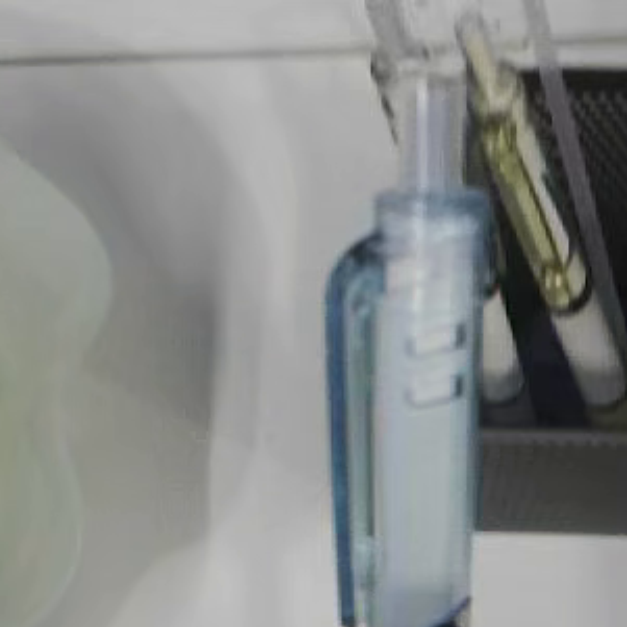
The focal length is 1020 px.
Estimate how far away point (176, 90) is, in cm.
32.3
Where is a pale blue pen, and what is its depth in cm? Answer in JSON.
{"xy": [405, 290], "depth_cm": 9.5}
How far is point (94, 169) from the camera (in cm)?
31.9
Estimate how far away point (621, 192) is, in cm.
23.6
